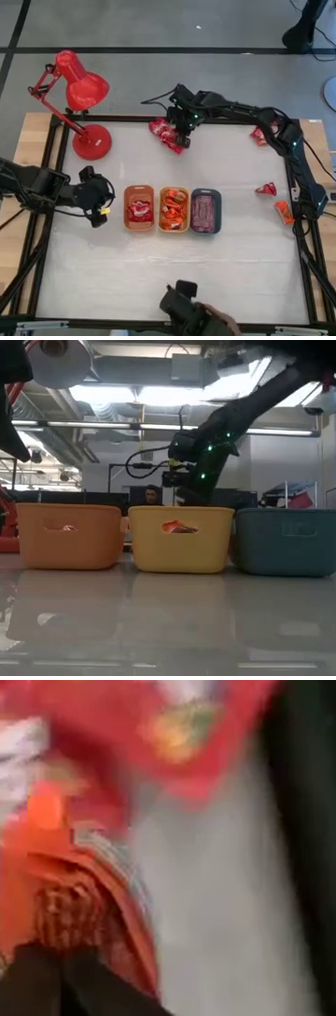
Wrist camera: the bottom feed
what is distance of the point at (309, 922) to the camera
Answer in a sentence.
Relative to the camera, the point at (309, 922) sits at a depth of 17.2 cm.
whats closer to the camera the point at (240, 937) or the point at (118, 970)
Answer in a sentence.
Between the point at (240, 937) and the point at (118, 970), the one more in the foreground is the point at (118, 970).
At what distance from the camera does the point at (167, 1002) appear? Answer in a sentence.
Seen from the camera, the point at (167, 1002) lies at a depth of 16.0 cm.
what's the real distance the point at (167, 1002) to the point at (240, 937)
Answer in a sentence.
distance from the point at (167, 1002) to the point at (240, 937) is roughly 2.3 cm
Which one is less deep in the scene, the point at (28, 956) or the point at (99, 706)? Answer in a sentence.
In this photo, of the point at (28, 956) and the point at (99, 706), the one closer to the camera is the point at (28, 956).
